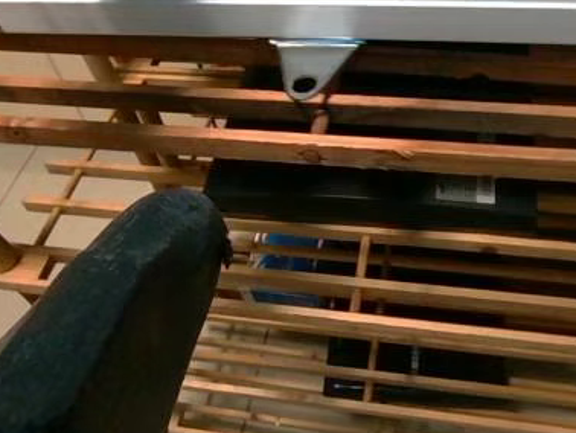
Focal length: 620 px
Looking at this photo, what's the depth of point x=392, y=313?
44.0 centimeters
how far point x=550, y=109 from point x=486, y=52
4.8 centimeters
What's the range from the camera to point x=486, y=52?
29.8 centimeters
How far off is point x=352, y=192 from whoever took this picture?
45.0 centimeters
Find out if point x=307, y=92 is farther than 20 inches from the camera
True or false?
false
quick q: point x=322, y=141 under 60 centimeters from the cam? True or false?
true
